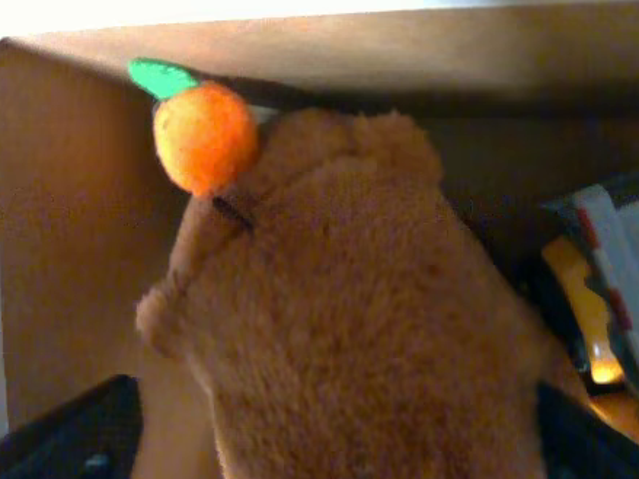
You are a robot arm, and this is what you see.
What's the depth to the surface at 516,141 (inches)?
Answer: Its depth is about 5 inches.
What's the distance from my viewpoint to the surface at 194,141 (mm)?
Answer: 89 millimeters or so.
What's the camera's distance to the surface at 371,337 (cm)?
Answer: That's 8 centimeters.
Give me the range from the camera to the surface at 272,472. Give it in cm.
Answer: I'd say 8 centimeters.
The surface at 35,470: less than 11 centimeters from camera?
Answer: Yes
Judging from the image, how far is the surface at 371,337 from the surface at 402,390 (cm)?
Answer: About 1 centimeter apart.
